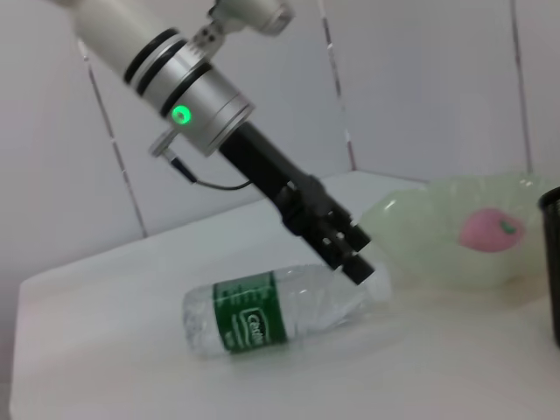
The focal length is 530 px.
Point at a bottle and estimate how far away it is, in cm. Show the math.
Pixel: (278, 306)
Edge pixels: (185, 327), (389, 283)
Apparent size = √((389 - 185)² + (327 - 283)²) = 209 px
Actual size ≈ 17.4 cm
Distance = focal length · actual size / apparent size = 530 · 17.4 / 209 = 44.1 cm
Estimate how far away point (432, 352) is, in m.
0.40
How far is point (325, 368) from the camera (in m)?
0.41
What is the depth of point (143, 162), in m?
0.85
